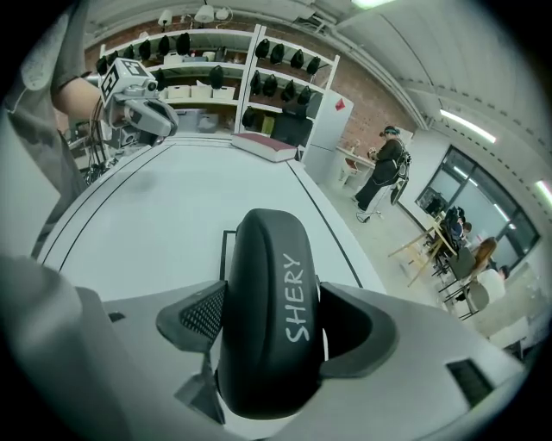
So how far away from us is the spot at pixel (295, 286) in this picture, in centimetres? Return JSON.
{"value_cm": 6.6}
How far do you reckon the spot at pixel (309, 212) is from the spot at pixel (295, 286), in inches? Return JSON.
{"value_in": 7.8}
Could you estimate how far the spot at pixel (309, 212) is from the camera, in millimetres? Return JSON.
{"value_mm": 251}
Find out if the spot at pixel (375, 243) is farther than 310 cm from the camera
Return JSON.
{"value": false}
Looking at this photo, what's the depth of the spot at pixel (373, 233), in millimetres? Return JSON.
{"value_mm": 1740}
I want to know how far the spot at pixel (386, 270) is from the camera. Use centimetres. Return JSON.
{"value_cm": 125.2}
